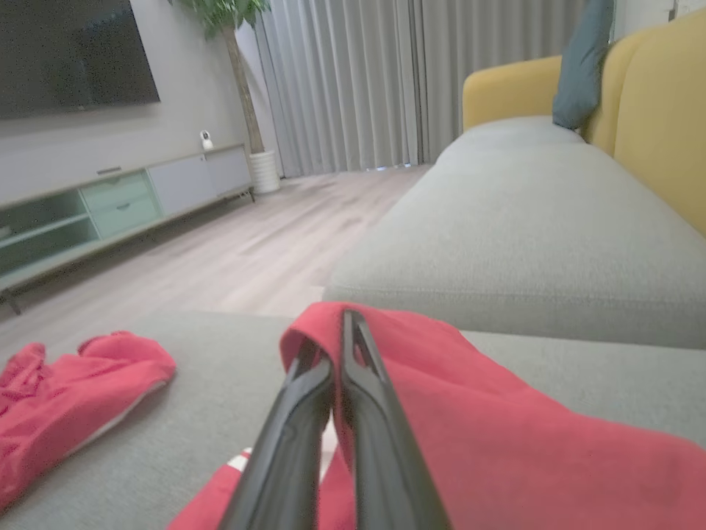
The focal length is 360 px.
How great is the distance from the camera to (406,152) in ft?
11.860

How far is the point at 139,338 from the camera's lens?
0.351 m

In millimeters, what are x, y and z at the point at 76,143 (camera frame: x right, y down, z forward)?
(-1707, -756, 2186)

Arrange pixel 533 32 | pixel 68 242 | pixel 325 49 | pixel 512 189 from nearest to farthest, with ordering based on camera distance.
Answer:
pixel 512 189, pixel 68 242, pixel 533 32, pixel 325 49

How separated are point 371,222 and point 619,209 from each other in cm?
146.9

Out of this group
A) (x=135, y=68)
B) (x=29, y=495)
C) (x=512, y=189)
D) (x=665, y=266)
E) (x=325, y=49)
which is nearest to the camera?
(x=29, y=495)

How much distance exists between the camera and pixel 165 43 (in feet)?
9.029

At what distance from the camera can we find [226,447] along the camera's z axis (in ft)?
0.766

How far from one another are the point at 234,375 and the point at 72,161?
256.1 centimetres

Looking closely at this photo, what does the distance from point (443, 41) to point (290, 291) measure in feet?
9.399

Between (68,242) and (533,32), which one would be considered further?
(533,32)

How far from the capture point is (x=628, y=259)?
0.458 metres

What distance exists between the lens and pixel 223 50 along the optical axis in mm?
3297

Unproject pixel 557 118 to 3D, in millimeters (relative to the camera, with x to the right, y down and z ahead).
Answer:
(886, -630, 1650)

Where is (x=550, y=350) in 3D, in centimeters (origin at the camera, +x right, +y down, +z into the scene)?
(16.3, 7.1, 30.1)

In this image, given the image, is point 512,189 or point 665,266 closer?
point 665,266

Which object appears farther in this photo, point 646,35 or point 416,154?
point 416,154

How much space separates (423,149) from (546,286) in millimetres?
3329

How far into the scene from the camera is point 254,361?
1.088 feet

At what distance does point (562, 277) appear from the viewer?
45.8cm

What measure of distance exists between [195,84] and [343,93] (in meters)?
1.351

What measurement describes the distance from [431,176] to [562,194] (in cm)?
46.3

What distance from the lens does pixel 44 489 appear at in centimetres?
22.1
